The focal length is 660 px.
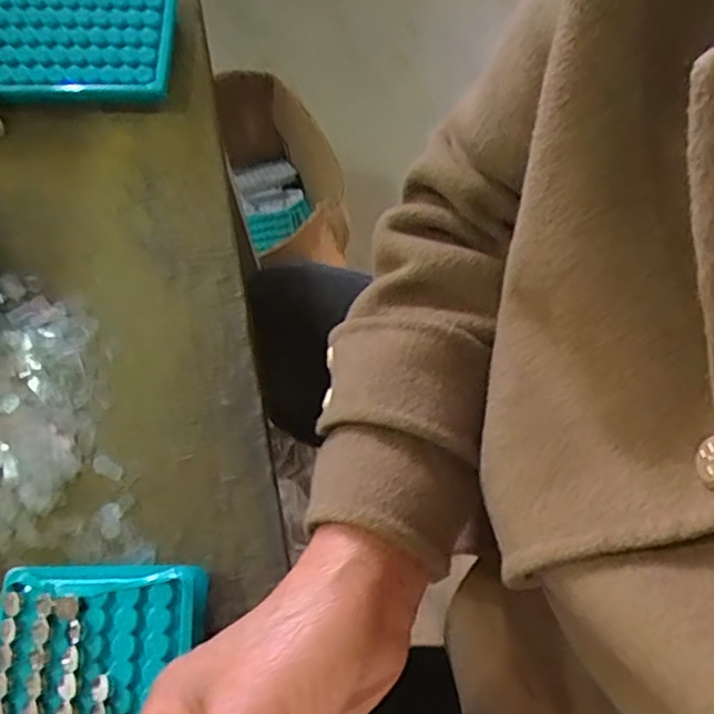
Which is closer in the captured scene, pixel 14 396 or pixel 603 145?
pixel 603 145

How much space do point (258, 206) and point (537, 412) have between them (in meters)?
0.90

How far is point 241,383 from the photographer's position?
378 millimetres

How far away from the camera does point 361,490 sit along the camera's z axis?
0.26 metres

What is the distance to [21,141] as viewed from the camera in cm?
42.4

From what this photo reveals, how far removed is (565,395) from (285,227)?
85.0 cm

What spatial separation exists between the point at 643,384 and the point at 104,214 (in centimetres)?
32.6

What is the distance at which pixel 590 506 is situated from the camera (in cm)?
23.2

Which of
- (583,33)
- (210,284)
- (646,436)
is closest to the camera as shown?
(583,33)

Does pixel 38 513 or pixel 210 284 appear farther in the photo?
pixel 210 284

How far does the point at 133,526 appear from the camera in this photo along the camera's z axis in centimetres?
35.4

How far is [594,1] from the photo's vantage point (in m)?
0.19

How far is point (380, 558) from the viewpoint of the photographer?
0.24 metres

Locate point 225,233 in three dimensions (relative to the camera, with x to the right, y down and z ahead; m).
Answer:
(-0.080, -0.076, 0.404)

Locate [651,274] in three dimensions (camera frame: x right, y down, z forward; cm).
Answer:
(9.3, -2.6, 20.9)

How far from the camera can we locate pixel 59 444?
364 mm

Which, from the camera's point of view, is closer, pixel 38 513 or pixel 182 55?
pixel 38 513

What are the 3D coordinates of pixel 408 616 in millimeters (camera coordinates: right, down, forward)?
(20, 101, 256)

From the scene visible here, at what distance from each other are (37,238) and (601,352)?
1.106ft

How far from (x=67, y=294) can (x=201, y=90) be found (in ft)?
0.55

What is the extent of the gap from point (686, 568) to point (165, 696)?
0.18 meters

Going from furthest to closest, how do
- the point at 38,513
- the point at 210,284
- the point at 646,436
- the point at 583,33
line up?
the point at 210,284
the point at 38,513
the point at 646,436
the point at 583,33

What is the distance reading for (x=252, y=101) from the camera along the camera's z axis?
0.99 meters
